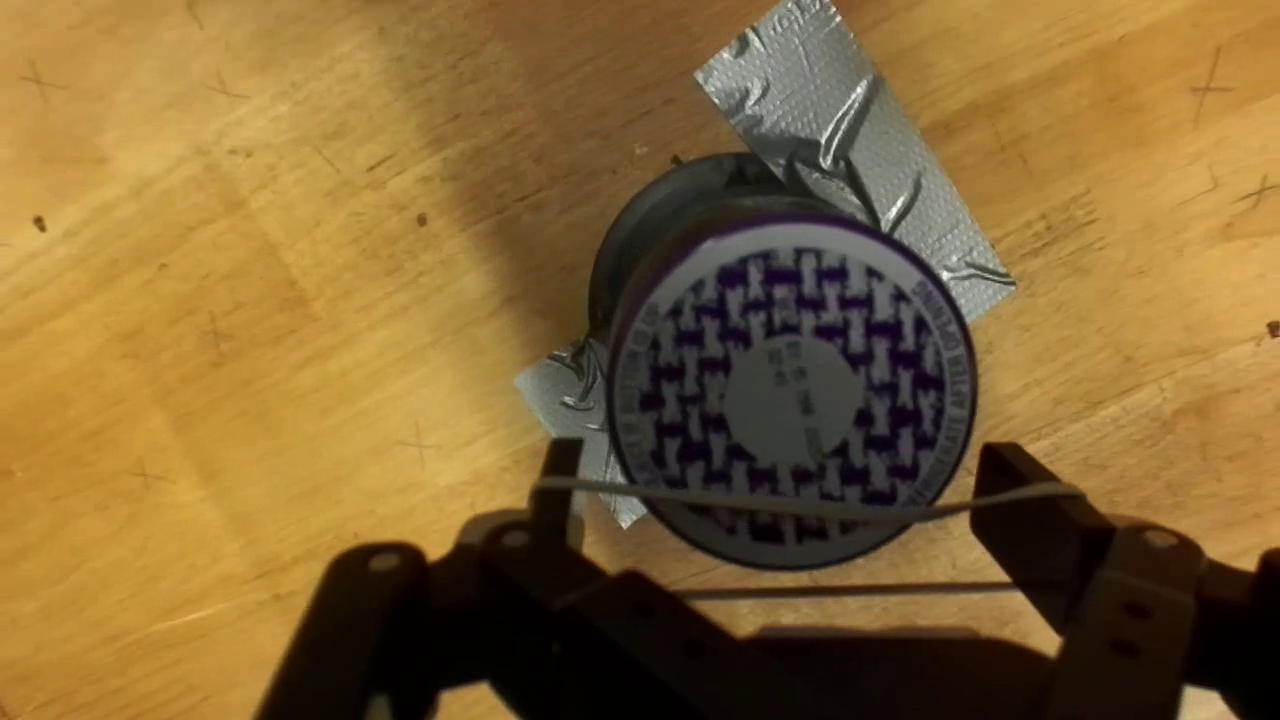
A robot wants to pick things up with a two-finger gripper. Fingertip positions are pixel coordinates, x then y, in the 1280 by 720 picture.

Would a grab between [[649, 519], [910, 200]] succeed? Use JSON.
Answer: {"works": true}

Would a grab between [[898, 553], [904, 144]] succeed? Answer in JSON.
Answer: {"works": true}

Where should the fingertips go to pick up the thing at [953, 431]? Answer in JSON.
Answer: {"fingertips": [[583, 456], [975, 273]]}

